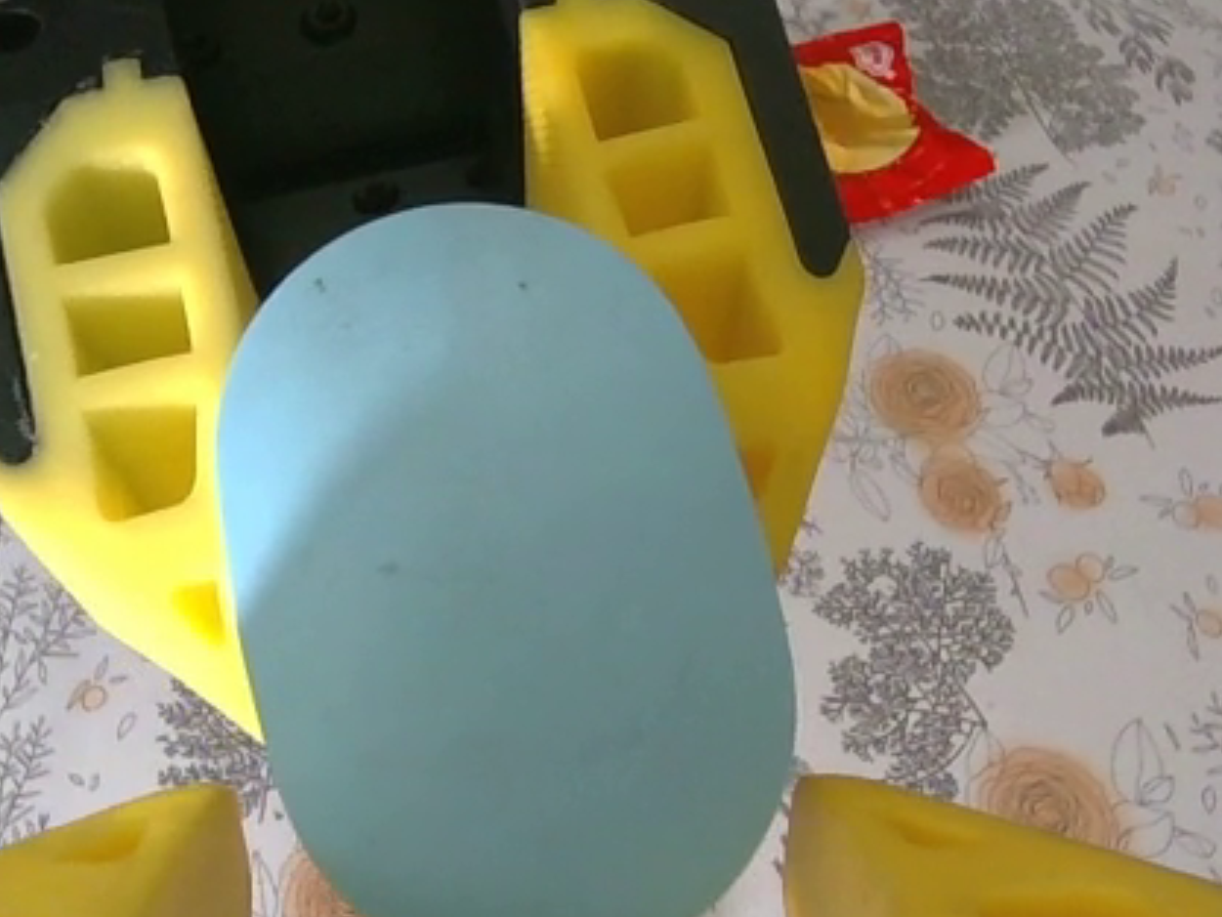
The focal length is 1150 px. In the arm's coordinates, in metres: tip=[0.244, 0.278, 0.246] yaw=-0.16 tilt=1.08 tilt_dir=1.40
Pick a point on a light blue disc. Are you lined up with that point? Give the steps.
Light blue disc: pixel (496, 581)
Where the gripper would land if lowered vertically: (518, 839)
Offset right in the picture: about -0.002 m
Offset up in the picture: about 0.011 m
Picture right, in the arm's axes = (cos(yaw), sin(yaw)) = (cos(-0.16), sin(-0.16)) = (0.987, -0.159)
Picture up, in the arm's axes = (-sin(yaw), cos(yaw)) = (0.159, 0.987)
Move = offset right * picture right + offset up * picture up = -0.002 * (0.987, -0.159) + 0.011 * (0.159, 0.987) = (0.000, 0.011) m
Goal = tip + move = (0.244, 0.278) + (0.000, 0.011) = (0.244, 0.289) m
Distance to move = sqrt(0.000^2 + 0.011^2) = 0.011 m
Lined up (within 0.02 m)? 0.011 < 0.02, so yes
